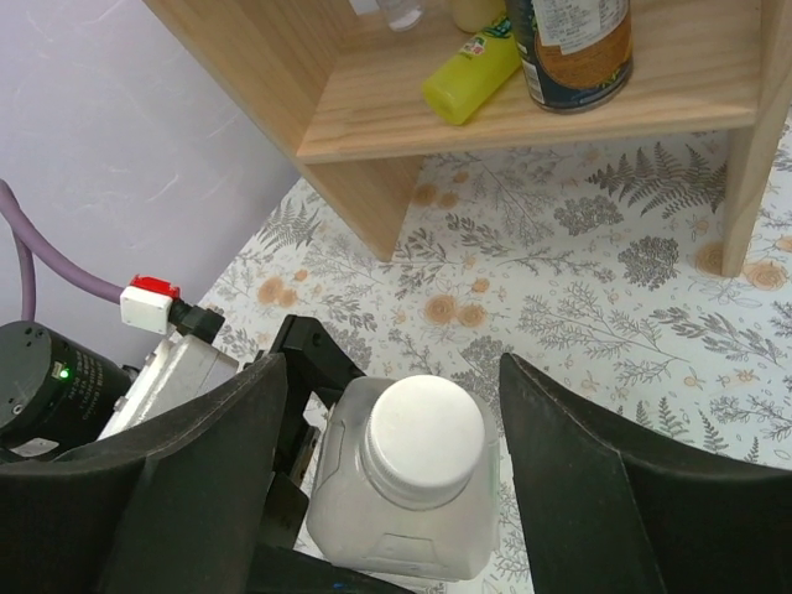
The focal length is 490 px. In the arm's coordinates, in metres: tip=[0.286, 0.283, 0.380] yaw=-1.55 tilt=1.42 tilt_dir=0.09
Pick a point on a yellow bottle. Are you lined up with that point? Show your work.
Yellow bottle: at (458, 89)
Where the gripper would land if it went straight down: (417, 386)
Gap right in the picture ≈ 0.001 m
Gap up in the picture ≈ 0.269 m
Picture right, in the arm's axes = (cos(yaw), sin(yaw)) = (cos(-1.55), sin(-1.55)) = (0.021, -1.000)
Picture up, in the arm's axes = (-sin(yaw), cos(yaw)) = (1.000, 0.021)
Move = gap right × picture right + gap up × picture up = 0.001 × (0.021, -1.000) + 0.269 × (1.000, 0.021) = (0.269, 0.005) m
New position = tip + move = (0.286, 0.283) + (0.269, 0.005) = (0.555, 0.288) m
Length of the move = √(0.269² + 0.005²) = 0.269 m
Lined up (within 0.02 m)? 0.269 ≥ 0.02, so no
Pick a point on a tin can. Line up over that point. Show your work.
Tin can: at (573, 42)
Where the gripper would land if it went straight down: (417, 386)
Gap right in the picture ≈ 0.083 m
Gap up in the picture ≈ 0.232 m
Picture right, in the arm's axes = (cos(yaw), sin(yaw)) = (cos(-1.55), sin(-1.55)) = (0.021, -1.000)
Picture up, in the arm's axes = (-sin(yaw), cos(yaw)) = (1.000, 0.021)
Move = gap right × picture right + gap up × picture up = 0.083 × (0.021, -1.000) + 0.232 × (1.000, 0.021) = (0.234, -0.078) m
New position = tip + move = (0.286, 0.283) + (0.234, -0.078) = (0.520, 0.205) m
Length of the move = √(0.234² + (-0.078)²) = 0.247 m
Lined up already (within 0.02 m)? 0.247 ≥ 0.02, so no
